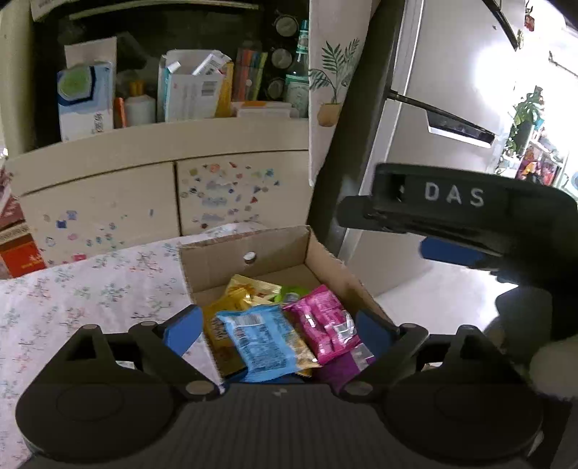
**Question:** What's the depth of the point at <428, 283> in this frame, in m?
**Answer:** I'd say 0.878 meters.

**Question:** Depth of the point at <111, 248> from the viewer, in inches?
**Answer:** Maybe 15.4 inches.

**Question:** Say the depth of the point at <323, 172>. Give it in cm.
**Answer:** About 61.7 centimeters from the camera.

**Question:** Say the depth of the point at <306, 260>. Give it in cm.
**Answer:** About 42.0 centimeters.

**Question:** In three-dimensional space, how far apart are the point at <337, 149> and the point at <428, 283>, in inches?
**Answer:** They're about 25.0 inches apart.

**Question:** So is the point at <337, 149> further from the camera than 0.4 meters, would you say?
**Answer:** Yes

